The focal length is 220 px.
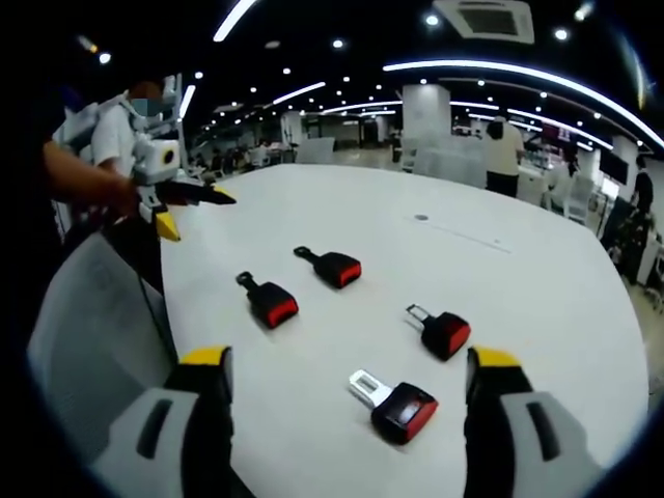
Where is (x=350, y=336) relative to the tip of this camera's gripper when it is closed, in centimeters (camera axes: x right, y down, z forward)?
(0.8, 3.9, 12.7)

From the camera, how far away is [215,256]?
0.45 metres

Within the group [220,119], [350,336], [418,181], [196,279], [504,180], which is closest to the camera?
[350,336]

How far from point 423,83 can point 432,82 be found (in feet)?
0.76

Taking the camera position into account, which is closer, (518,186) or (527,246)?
(527,246)

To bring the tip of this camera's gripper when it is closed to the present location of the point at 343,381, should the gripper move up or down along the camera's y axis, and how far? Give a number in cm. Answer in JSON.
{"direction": "down", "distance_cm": 7.2}

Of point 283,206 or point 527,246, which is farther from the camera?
point 283,206

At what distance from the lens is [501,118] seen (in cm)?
165.1

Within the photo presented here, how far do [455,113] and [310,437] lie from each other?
272.57 inches

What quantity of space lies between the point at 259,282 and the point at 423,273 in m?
0.28

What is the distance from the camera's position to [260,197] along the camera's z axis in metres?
0.85

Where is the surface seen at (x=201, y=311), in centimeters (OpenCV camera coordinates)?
(-22.4, 9.4, 29.3)

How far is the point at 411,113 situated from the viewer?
4.57 m

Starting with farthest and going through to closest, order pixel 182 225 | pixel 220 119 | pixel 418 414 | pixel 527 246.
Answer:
pixel 220 119, pixel 182 225, pixel 527 246, pixel 418 414

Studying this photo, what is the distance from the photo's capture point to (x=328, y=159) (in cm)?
153.9

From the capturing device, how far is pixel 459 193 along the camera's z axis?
30.85 inches

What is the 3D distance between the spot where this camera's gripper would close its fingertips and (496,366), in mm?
90

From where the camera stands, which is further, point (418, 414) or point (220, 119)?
point (220, 119)

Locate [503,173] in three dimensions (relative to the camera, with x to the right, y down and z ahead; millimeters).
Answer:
(1871, -916, 1864)

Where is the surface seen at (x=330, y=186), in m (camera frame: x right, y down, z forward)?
(-0.043, -0.290, 0.909)

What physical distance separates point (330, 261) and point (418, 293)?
14.7cm

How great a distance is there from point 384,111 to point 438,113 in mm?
1599

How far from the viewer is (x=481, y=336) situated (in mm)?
224

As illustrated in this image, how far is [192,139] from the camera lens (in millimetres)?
4457

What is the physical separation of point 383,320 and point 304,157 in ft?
5.64

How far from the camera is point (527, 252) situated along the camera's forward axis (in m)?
0.38

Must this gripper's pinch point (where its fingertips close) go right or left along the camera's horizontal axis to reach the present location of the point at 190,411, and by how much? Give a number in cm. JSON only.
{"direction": "left", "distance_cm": 4.4}
